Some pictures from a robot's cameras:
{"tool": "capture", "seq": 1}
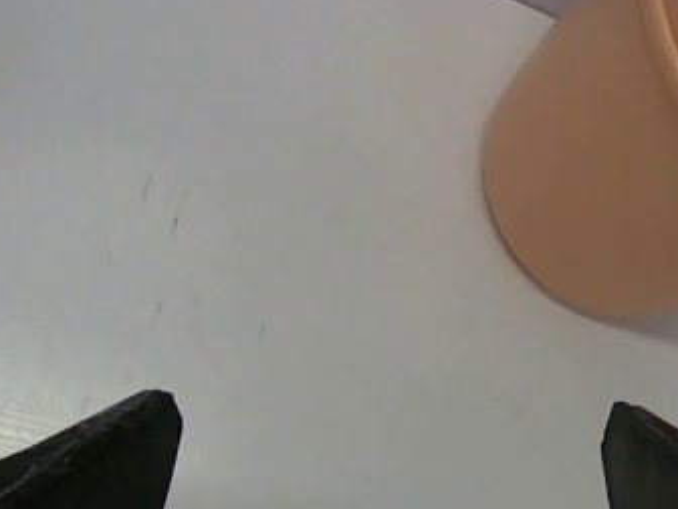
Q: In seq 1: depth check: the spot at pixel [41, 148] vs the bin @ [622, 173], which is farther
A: the spot at pixel [41, 148]
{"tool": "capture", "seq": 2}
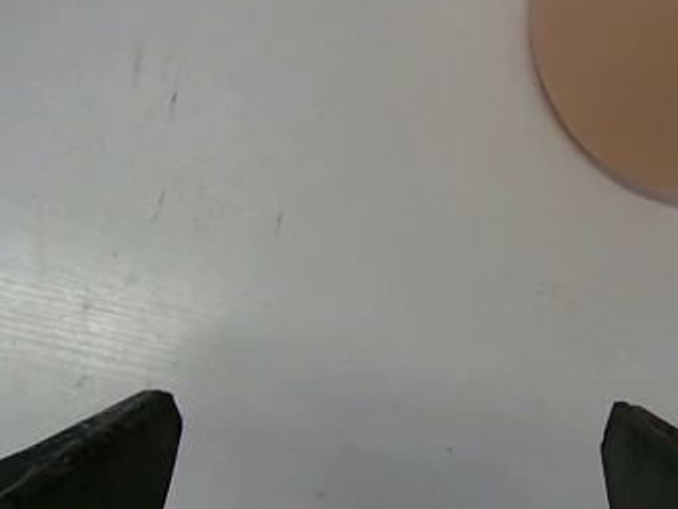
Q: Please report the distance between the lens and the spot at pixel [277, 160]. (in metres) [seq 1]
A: 0.536m
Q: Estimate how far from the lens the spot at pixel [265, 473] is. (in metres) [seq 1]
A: 0.477m
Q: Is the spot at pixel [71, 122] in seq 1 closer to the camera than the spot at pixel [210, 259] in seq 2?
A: no
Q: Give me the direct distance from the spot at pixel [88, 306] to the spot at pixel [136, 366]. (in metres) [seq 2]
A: 0.040m
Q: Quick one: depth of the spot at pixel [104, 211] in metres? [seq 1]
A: 0.500m
